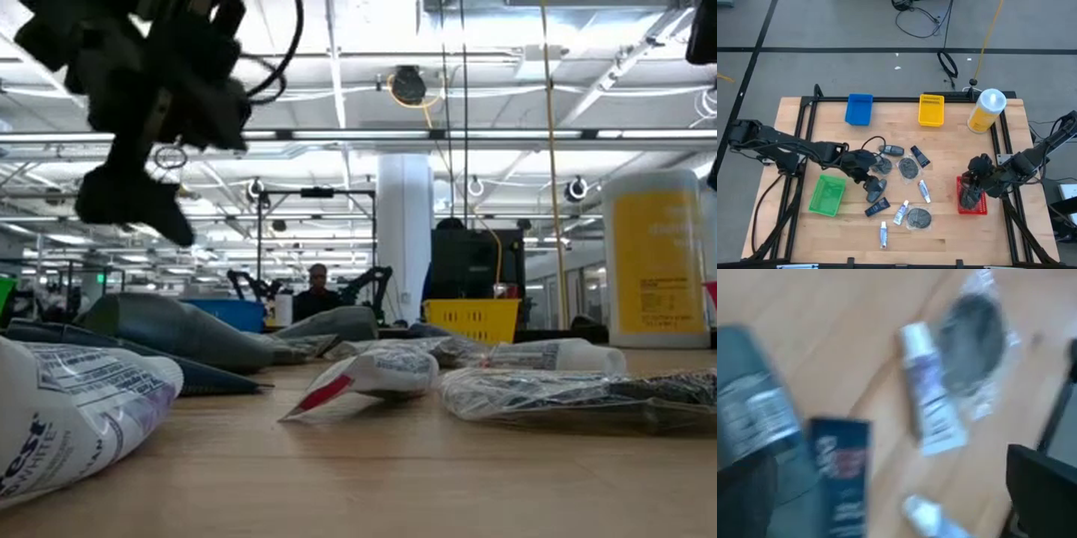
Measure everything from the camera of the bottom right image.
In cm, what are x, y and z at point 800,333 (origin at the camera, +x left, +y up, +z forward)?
(5.6, 4.0, 19.6)

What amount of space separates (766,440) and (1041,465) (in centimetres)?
11.0

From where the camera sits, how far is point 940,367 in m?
0.278

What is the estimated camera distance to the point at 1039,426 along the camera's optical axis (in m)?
0.413

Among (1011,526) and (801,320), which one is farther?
(1011,526)

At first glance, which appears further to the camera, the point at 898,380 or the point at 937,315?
the point at 937,315

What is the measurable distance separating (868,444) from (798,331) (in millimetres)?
84

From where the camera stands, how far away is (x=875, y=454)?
0.243m

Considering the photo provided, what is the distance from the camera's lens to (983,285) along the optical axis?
319mm

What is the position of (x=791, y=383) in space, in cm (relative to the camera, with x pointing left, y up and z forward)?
(6.0, 1.1, 19.5)

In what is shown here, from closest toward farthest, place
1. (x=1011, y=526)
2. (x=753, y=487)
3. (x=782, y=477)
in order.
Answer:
(x=753, y=487), (x=782, y=477), (x=1011, y=526)

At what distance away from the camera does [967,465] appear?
0.321 meters

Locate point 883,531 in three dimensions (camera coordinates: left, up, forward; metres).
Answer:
(0.010, -0.091, 0.254)

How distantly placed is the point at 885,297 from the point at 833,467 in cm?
12.0

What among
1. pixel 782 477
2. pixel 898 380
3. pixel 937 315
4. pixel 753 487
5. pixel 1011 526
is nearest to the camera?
pixel 753 487

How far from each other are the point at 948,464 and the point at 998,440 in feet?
0.250

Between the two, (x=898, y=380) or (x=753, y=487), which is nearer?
(x=753, y=487)

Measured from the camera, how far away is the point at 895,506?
26.1 cm

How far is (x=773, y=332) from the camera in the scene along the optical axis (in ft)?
0.605

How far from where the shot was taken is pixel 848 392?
0.223m

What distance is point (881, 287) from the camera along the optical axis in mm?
236

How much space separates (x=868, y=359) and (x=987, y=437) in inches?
6.28

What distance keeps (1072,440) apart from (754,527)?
3111 mm
